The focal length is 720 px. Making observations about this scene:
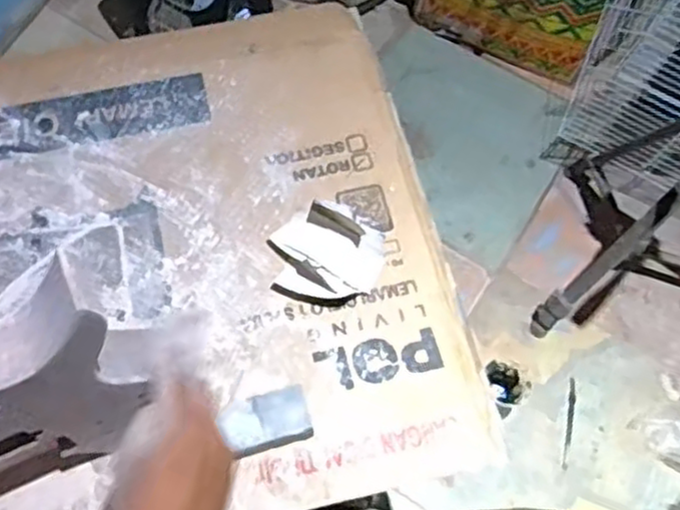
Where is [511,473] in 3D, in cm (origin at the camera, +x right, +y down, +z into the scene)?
(24.0, 30.7, 106.6)

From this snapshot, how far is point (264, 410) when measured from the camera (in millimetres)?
616

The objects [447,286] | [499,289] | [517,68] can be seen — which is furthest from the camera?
[517,68]

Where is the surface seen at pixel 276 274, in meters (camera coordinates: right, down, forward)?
(-0.062, 0.018, 0.704)

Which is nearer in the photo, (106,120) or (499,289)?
(106,120)

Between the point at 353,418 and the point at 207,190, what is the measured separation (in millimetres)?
268

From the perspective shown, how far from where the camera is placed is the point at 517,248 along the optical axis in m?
1.216

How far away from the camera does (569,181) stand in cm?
129.3

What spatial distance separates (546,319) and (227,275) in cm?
60.2

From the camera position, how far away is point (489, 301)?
1194 mm

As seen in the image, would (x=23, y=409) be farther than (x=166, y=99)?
No

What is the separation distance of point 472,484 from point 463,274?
1.077 ft

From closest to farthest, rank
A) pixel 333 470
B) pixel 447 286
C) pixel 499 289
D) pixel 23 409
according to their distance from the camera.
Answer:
pixel 23 409
pixel 333 470
pixel 447 286
pixel 499 289

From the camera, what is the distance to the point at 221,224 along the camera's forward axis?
721mm

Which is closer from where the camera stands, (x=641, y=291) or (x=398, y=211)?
(x=398, y=211)

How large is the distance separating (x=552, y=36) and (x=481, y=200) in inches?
12.35

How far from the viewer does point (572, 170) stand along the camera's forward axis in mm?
1280

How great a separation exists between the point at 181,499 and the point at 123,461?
0.048 m

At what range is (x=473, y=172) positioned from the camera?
130.5 centimetres

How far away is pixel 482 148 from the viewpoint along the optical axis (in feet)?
4.356

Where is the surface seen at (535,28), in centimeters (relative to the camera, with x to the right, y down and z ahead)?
(34.3, -40.1, 127.7)

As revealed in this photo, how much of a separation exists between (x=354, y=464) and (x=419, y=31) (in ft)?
3.245

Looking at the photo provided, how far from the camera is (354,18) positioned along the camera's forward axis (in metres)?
0.824
